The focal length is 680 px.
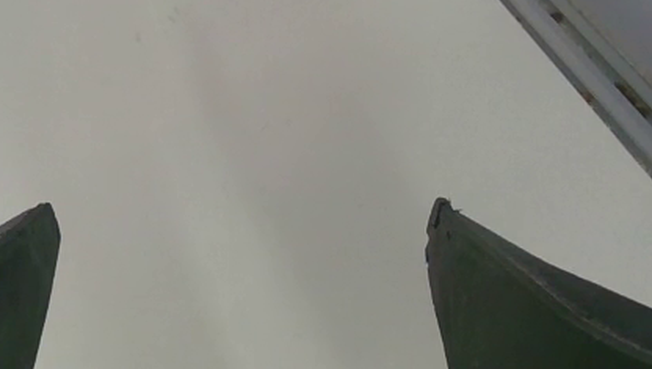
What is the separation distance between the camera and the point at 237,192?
43.9 cm

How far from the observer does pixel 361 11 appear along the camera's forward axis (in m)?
0.492

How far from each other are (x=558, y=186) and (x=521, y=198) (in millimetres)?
23

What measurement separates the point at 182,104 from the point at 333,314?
7.48 inches

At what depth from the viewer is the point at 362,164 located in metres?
0.435

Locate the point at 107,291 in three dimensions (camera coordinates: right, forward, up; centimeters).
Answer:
(-14.0, 42.0, -6.8)

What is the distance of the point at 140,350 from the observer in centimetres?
40.1

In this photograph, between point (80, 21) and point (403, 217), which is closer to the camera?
point (403, 217)

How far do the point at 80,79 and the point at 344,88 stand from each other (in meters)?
0.207

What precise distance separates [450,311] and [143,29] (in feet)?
1.456

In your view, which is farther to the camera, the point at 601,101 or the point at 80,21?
the point at 80,21

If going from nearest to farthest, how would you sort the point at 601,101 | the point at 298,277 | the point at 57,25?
1. the point at 298,277
2. the point at 601,101
3. the point at 57,25

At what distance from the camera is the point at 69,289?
42.5 cm

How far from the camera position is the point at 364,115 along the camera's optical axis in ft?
1.481

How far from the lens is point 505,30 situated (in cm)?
46.5

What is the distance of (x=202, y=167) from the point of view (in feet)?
1.484

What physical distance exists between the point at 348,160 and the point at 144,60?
0.606ft

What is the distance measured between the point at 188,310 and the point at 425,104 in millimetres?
200

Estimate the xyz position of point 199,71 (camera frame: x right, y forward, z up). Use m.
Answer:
(-0.094, 0.490, 0.084)

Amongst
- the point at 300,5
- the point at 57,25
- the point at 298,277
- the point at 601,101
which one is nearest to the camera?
the point at 298,277

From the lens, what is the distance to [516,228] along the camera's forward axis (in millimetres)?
402

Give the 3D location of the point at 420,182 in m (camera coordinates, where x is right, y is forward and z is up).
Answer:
(0.056, 0.423, 0.002)

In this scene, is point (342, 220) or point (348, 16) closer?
point (342, 220)
